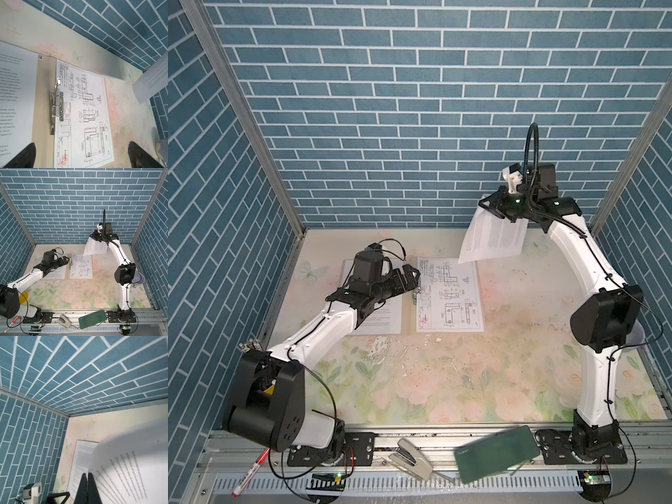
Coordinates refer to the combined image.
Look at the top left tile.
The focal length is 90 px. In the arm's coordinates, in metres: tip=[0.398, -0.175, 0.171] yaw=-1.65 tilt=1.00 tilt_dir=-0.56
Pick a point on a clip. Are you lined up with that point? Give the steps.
Clip: at (57, 107)
Spot straight below the gripper: (39, 137)
Offset right in the picture: about 0.034 m
Offset up in the picture: about 0.066 m
Picture right, in the arm's axes = (cos(yaw), sin(yaw)) = (cos(-1.65), sin(-1.65)) = (-0.079, -0.997)
Picture up, in the arm's axes = (-sin(yaw), cos(yaw)) = (0.997, -0.079)
Move = offset right * picture right + offset up * picture up = 0.034 * (-0.079, -0.997) + 0.066 * (0.997, -0.079) = (0.063, -0.039) m
Target = tip + move = (0.398, -0.175) + (0.063, -0.039) = (0.461, -0.214) m
Length of the move = sqrt(0.063^2 + (-0.039)^2) = 0.074 m
Lined up (within 0.02 m)? 0.074 >= 0.02, so no
